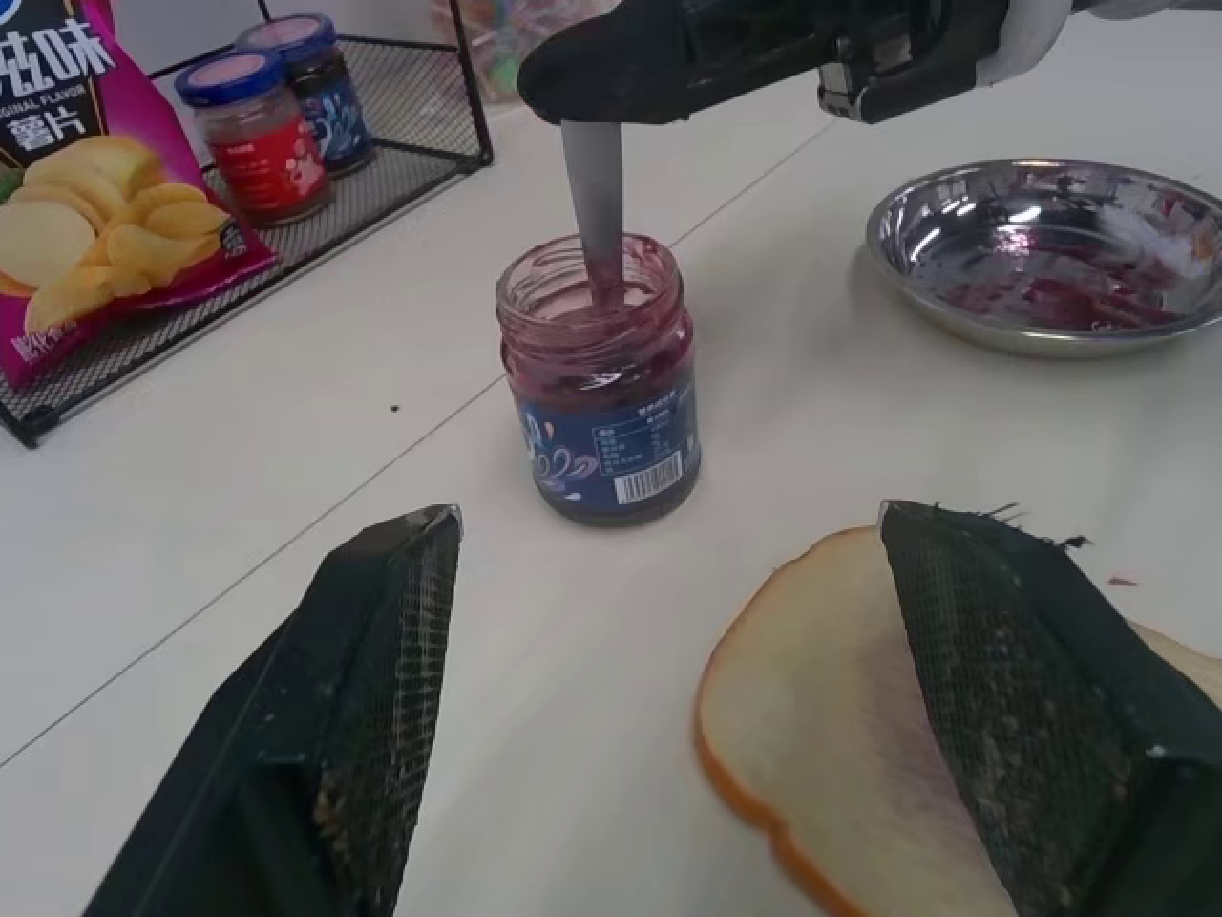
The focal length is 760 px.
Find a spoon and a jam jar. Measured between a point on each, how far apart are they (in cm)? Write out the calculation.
Spoon: at (594, 220), depth: about 20.7 cm
Jam jar: at (598, 381), depth: about 20.2 cm
Gap across the image: about 4.5 cm
Depth gap = 20.7 - 20.2 = 0.5 cm
Straight-line distance = sqrt(gap across the image^2 + depth gap^2) = sqrt(4.5^2 + 0.5^2) = 4.5 cm
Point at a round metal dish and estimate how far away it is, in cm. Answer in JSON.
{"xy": [1049, 228], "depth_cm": 32.4}
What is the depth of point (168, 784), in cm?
5.9
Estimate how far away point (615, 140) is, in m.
0.194
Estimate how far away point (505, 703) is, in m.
0.206
